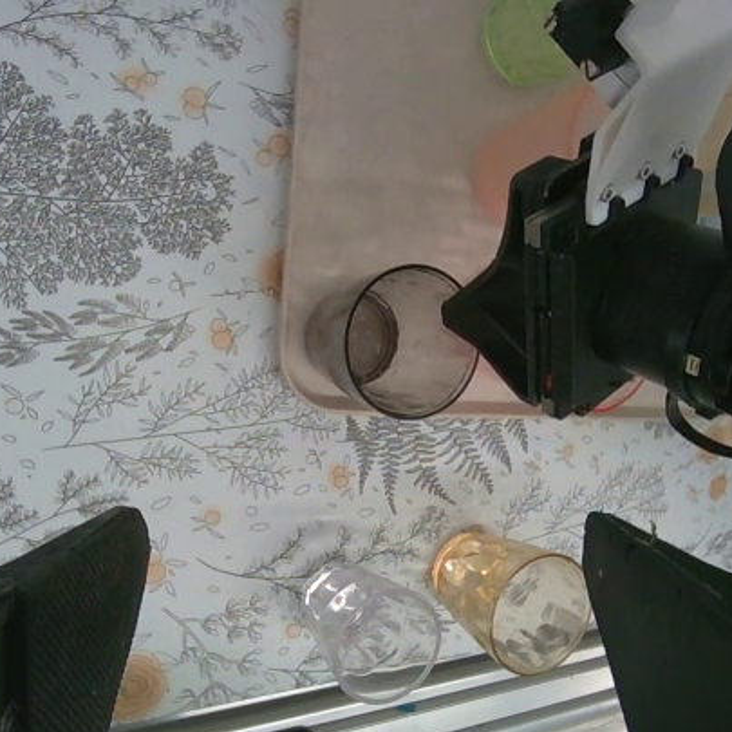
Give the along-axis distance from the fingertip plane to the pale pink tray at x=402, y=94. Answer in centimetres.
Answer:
31.9 cm.
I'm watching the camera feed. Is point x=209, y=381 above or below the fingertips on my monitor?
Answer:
Above.
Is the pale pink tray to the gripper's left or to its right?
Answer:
Right.
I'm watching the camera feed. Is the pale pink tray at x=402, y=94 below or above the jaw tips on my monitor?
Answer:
Above.
